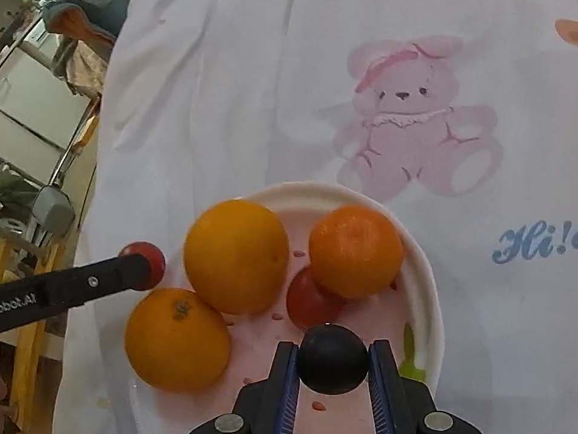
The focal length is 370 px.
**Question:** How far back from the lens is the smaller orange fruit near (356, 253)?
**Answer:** approx. 161 mm

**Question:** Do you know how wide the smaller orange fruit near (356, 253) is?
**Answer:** approx. 44 mm

